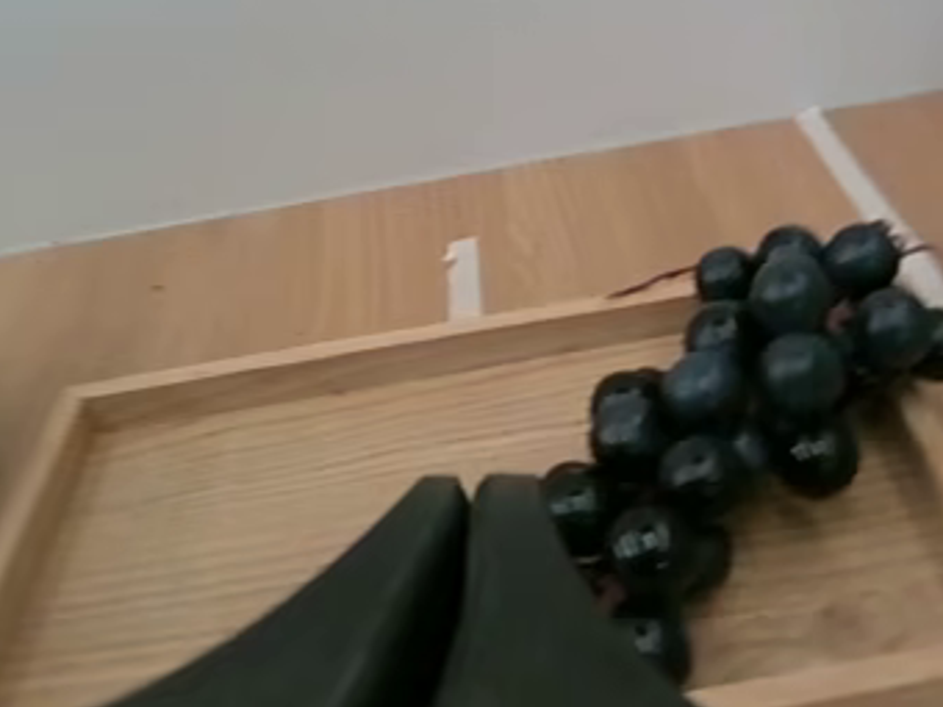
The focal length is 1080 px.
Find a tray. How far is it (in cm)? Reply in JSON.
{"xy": [206, 525], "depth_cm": 30.9}
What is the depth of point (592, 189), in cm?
46.3
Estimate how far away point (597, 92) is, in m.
0.48
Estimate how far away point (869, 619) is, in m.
0.25
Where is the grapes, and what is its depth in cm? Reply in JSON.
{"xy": [772, 359], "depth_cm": 25.9}
